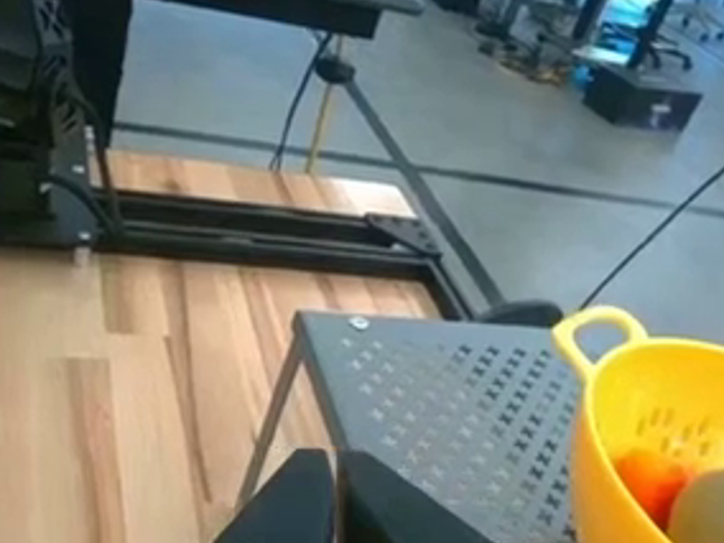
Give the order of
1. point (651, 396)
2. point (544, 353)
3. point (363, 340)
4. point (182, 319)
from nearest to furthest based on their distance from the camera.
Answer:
point (651, 396)
point (363, 340)
point (544, 353)
point (182, 319)

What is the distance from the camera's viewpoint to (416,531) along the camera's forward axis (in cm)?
7.9

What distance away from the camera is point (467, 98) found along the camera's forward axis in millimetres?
4122

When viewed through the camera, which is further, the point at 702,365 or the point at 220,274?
the point at 220,274

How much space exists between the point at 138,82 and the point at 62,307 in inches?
108.42

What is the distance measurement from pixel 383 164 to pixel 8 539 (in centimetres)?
285.6

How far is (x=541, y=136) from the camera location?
396.9 centimetres

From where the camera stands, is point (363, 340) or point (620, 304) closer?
point (363, 340)

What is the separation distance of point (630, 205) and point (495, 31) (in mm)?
1826

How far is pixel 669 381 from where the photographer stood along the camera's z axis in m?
0.342

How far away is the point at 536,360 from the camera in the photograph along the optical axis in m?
0.428

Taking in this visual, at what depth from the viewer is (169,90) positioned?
3174 millimetres

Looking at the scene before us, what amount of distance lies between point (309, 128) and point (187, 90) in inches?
19.60

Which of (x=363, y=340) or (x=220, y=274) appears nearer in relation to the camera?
(x=363, y=340)

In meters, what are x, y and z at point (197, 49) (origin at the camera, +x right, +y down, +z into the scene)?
(-0.722, -0.960, 3.618)

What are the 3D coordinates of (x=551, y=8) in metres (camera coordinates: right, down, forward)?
(1.058, -1.481, 4.976)

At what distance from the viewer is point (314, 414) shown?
1.899 feet

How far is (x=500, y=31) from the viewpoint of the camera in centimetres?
497.1

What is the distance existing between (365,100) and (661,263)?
1382mm

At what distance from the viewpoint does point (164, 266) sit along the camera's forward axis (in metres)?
0.672

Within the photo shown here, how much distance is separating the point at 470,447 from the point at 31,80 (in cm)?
39.5

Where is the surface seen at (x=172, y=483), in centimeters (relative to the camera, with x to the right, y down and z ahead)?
(-11.5, 12.8, 48.5)

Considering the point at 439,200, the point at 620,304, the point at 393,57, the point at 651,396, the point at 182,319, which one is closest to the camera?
the point at 651,396
